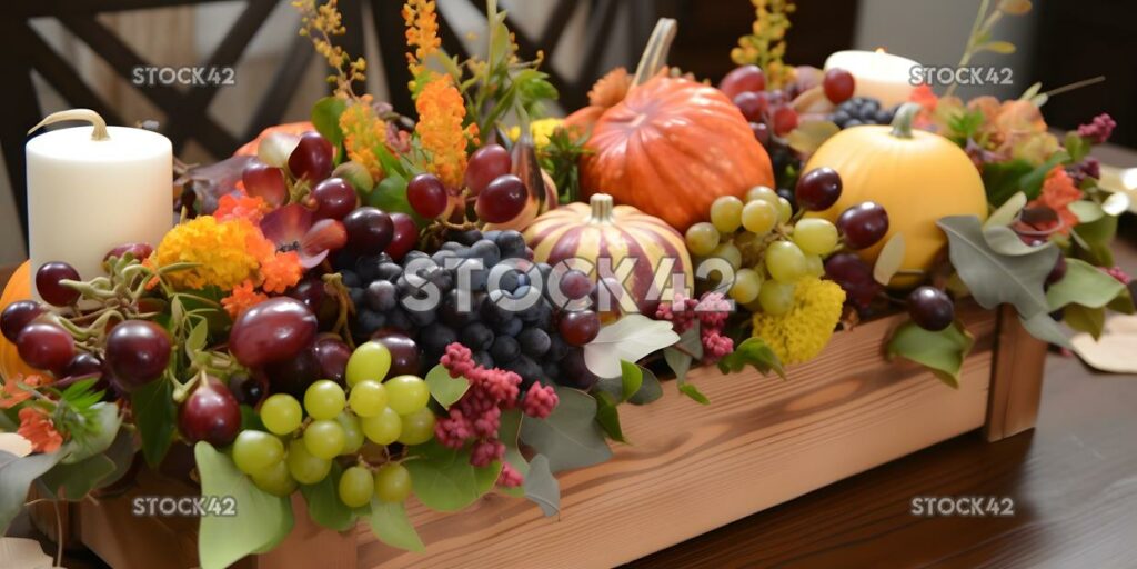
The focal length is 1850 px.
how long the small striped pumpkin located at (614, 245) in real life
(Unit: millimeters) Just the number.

94

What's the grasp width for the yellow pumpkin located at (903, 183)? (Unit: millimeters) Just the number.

109

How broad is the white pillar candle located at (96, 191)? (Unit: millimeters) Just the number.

87

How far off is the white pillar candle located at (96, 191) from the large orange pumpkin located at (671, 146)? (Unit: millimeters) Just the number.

366

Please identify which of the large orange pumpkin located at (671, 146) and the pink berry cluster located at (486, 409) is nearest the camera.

pink berry cluster

